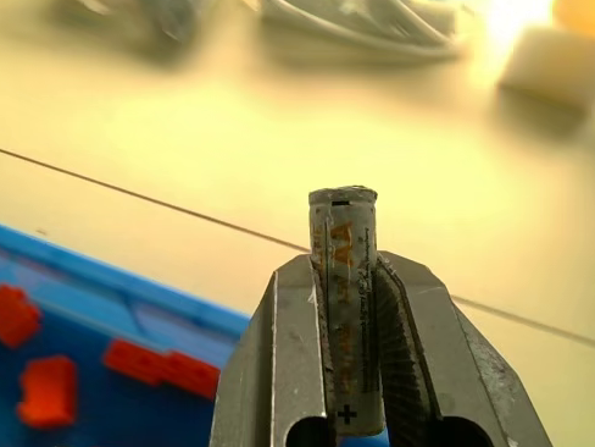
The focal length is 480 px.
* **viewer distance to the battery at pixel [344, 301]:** 9 centimeters
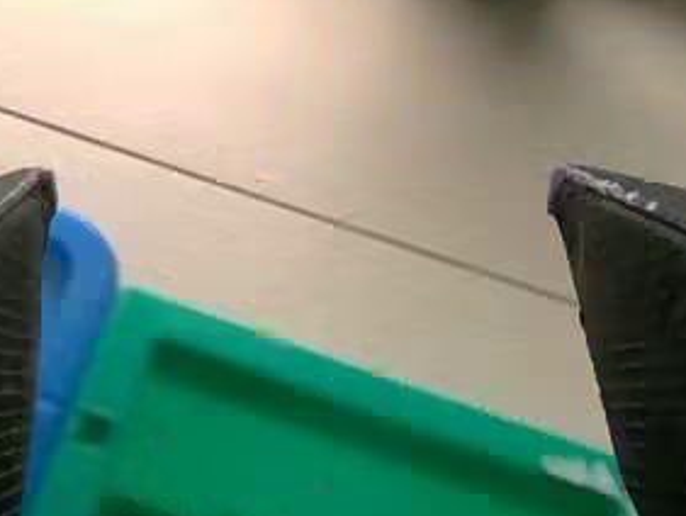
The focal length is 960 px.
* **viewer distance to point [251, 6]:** 37 centimeters
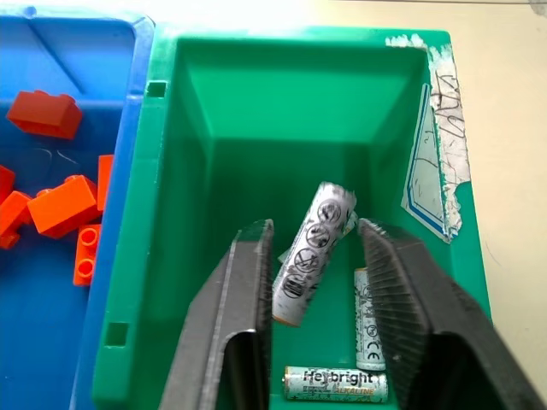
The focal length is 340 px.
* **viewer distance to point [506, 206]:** 20 centimeters
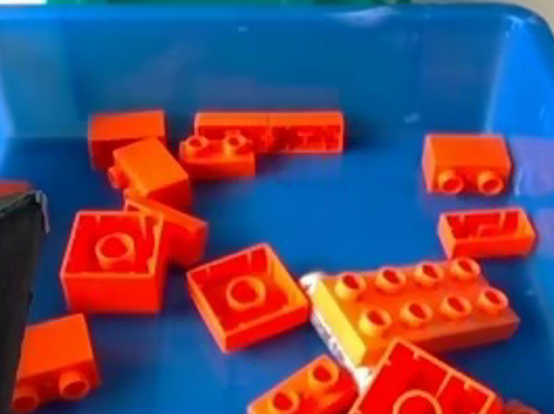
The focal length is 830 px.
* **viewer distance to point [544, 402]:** 25 centimeters
